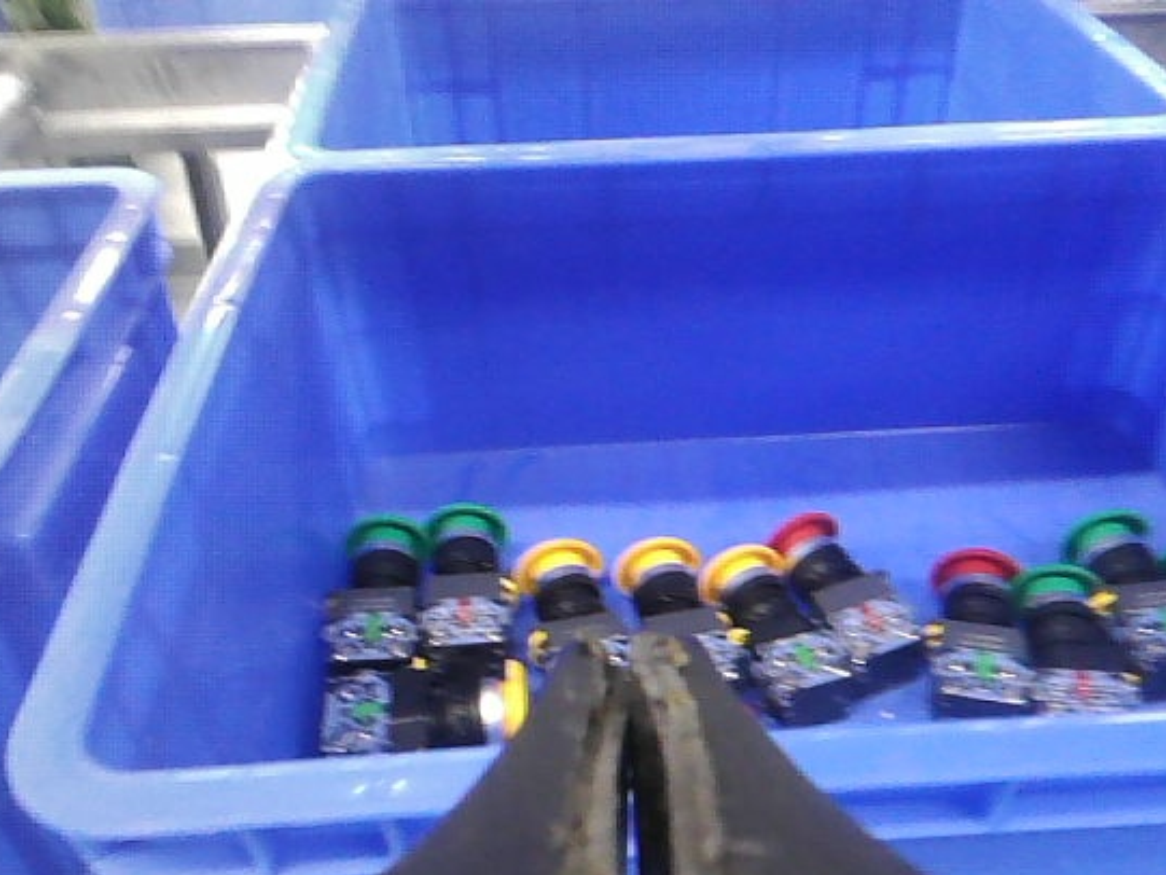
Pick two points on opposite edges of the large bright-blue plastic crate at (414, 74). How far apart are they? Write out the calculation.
Actual size ≈ 42.9 cm
Edges: (308, 78), (1129, 46)
Size in the image = √((1129 − 308)² + (78 − 46)²) = 822 px
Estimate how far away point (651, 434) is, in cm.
55.2
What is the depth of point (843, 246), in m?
0.489
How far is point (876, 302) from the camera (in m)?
0.509
